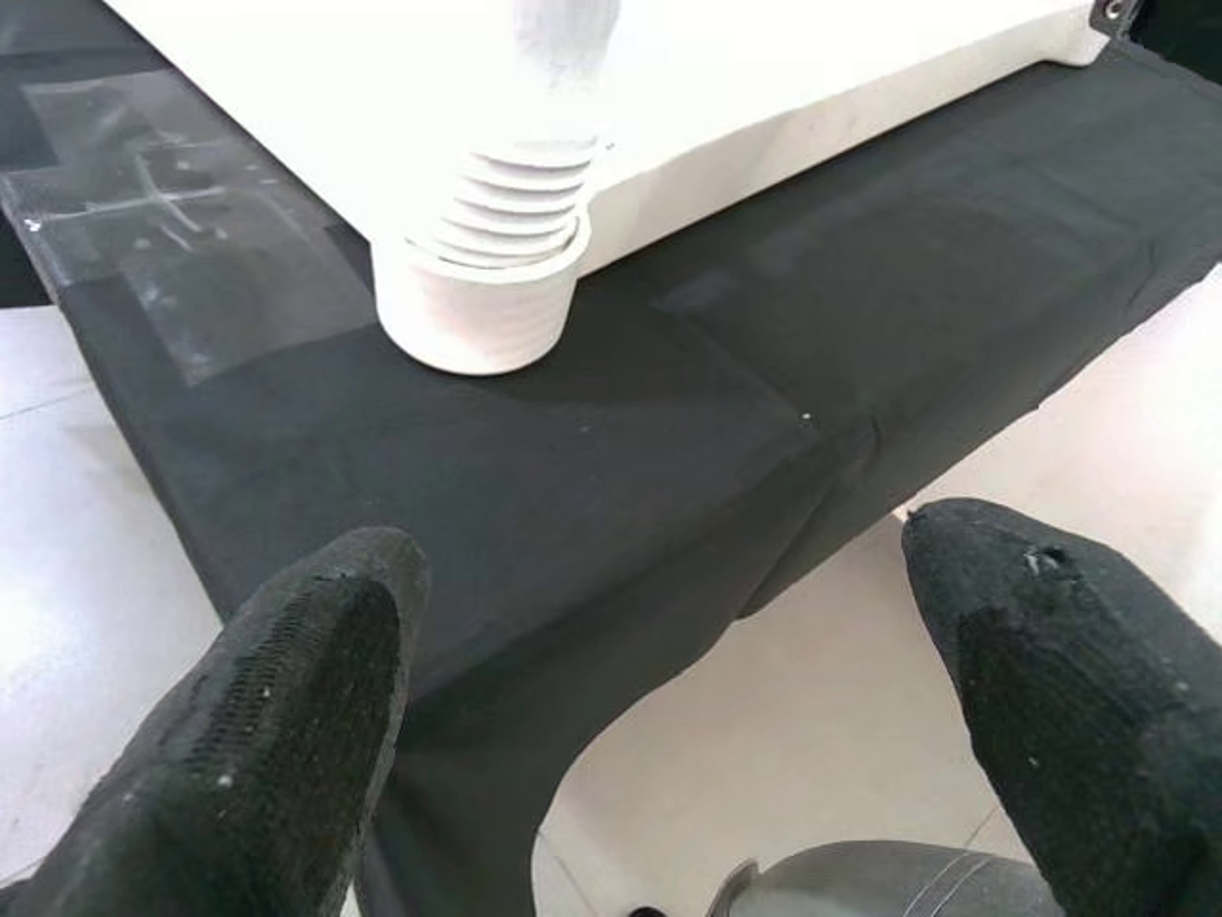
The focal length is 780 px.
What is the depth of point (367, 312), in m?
0.250
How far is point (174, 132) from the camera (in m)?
0.290
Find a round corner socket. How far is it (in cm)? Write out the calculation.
Location: (464, 319)
Opposite edges: (378, 315), (576, 286)
Apparent span = √((576 − 378)² + (315 − 286)²) = 200 px
True span ≈ 6.1 cm
Distance from the camera = focal length × true span ÷ apparent span = 780 × 6.1 ÷ 200 = 23.8 cm
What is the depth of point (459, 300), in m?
0.219
